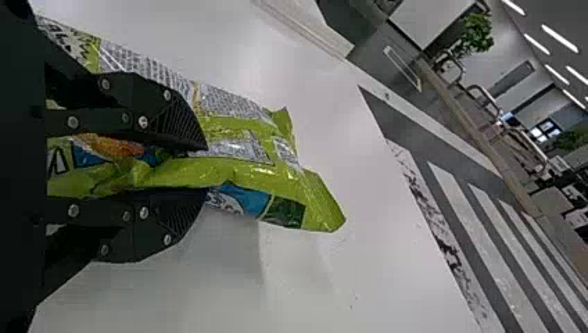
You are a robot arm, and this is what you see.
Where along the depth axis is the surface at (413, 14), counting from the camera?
9.75 metres
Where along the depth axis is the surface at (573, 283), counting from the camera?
4.04 metres
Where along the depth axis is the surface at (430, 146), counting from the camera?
3.74 metres
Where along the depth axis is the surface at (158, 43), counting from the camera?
0.34 metres
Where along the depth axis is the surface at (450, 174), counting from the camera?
3.53 metres
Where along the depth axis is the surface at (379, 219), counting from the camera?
0.38 metres
